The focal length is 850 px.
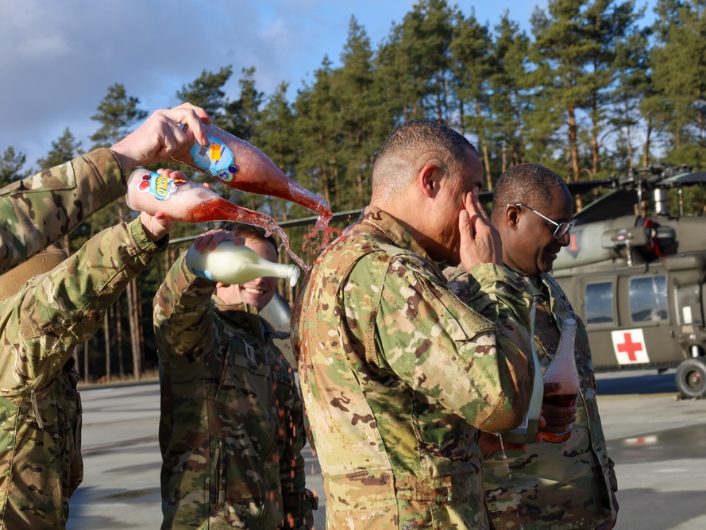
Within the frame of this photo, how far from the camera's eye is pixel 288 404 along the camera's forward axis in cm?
336

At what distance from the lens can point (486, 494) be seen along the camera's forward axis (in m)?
3.13

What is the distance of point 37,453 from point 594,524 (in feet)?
6.43

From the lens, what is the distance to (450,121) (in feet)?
155

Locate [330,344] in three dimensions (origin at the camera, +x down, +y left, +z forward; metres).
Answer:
(0.20, 0.06, 2.15)

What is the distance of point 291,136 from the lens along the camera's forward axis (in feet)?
153

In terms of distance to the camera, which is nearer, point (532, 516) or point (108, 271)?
point (108, 271)

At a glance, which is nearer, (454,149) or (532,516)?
(454,149)

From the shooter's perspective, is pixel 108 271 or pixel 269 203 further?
pixel 269 203

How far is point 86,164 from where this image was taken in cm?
202

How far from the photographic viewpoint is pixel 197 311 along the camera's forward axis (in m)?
2.93

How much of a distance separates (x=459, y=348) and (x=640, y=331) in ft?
36.7

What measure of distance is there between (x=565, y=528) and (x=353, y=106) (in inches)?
1744

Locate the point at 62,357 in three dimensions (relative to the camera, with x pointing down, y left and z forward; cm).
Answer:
(28, 88, 260)

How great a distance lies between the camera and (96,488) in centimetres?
883

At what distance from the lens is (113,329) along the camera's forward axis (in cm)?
5667

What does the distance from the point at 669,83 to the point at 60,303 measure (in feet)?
127

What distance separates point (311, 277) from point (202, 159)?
436 millimetres

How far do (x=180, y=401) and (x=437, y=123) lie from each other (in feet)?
4.59

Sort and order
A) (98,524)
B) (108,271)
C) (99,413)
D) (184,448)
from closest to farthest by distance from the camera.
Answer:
(108,271)
(184,448)
(98,524)
(99,413)

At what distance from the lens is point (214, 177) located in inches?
93.5

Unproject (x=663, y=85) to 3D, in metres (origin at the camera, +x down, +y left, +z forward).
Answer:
(-8.11, -14.03, 38.39)

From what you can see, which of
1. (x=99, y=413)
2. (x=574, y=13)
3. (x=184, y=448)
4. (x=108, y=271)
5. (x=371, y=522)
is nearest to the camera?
(x=371, y=522)
